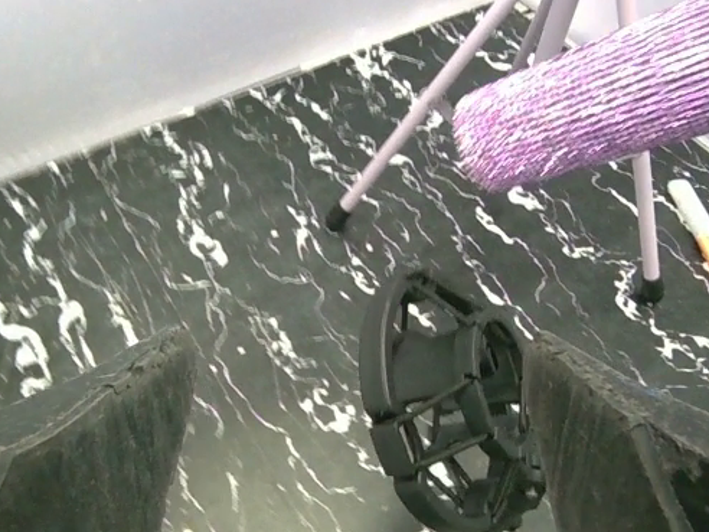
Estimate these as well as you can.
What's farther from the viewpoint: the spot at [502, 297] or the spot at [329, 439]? spot at [502, 297]
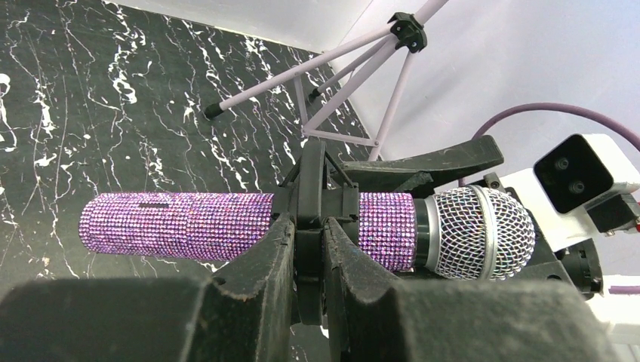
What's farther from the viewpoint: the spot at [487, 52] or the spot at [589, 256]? spot at [487, 52]
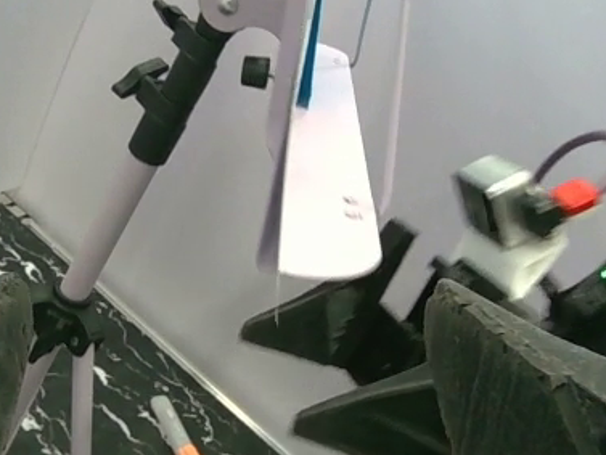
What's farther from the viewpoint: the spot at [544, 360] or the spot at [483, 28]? spot at [483, 28]
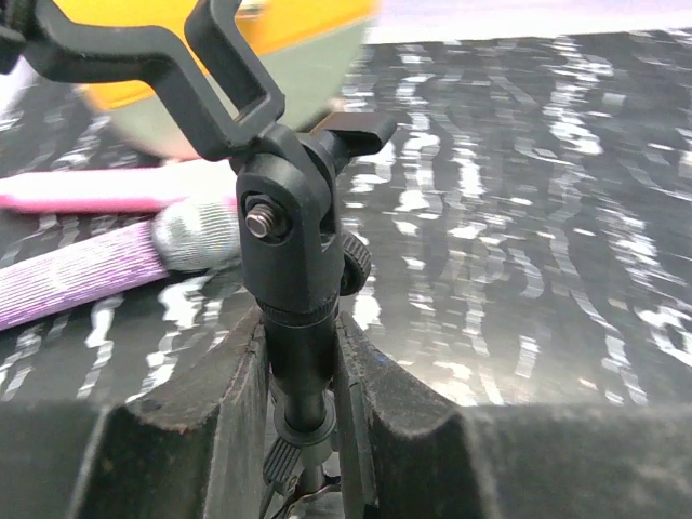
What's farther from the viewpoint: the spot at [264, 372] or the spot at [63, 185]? spot at [63, 185]
